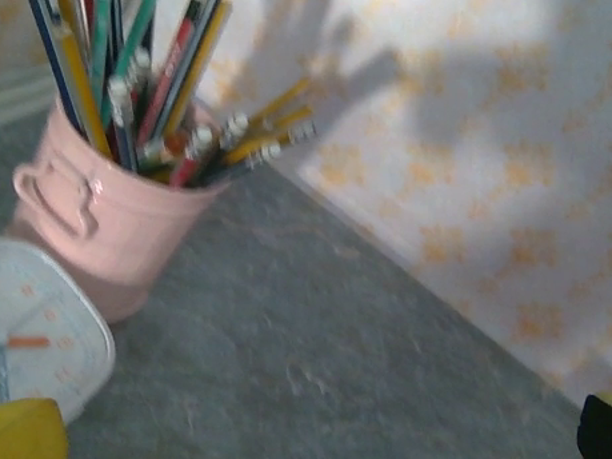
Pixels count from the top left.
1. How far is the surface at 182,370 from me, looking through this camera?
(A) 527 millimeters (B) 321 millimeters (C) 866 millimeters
B
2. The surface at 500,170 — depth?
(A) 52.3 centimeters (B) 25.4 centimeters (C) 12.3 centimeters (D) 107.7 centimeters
A
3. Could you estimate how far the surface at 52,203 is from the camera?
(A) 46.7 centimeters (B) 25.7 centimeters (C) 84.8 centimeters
B
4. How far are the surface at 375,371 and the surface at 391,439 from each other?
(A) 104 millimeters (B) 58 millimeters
B
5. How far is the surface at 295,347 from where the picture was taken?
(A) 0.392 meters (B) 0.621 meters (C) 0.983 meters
A
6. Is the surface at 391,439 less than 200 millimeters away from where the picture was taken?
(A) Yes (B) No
B
